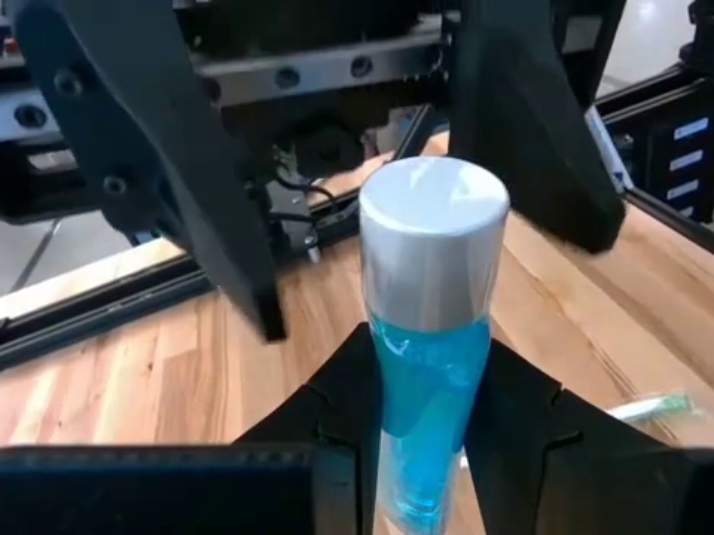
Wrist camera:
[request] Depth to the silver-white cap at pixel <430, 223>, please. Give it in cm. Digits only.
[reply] 6.5
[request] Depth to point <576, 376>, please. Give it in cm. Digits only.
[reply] 32.3
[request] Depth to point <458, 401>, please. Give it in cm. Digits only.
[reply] 8.4
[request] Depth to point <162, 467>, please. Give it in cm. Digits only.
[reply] 3.5
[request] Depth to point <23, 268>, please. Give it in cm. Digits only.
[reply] 284.7
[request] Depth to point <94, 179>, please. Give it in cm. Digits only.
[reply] 11.4
